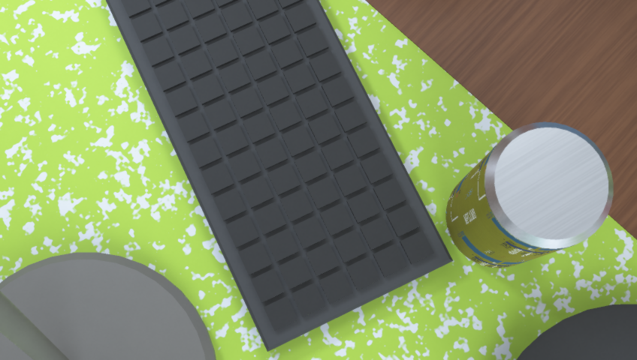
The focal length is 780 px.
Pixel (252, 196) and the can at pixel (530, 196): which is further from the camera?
Comparing pixel (252, 196) with the can at pixel (530, 196), the object at greater depth is pixel (252, 196).
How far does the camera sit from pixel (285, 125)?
Pixel (285, 125) lies at roughly 50.9cm from the camera.
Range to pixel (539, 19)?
Measured from the camera, pixel (539, 19) is 54.3cm away.
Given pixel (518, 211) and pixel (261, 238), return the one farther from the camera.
Of pixel (518, 211) and pixel (261, 238), the one with the larger depth is pixel (261, 238).
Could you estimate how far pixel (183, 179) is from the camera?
From where the picture was taken, pixel (183, 179) is about 51.8cm away.
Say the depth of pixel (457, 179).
Pixel (457, 179) sits 52.1cm from the camera.
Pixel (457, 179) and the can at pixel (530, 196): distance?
In the real scene, pixel (457, 179) and the can at pixel (530, 196) are separated by 12.7cm, point to point.
